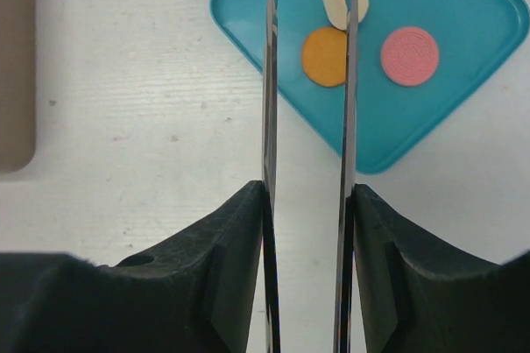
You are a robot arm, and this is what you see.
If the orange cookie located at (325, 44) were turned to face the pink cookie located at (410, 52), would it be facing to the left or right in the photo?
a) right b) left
a)
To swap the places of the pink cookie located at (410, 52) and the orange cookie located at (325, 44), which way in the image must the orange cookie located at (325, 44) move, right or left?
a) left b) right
b)
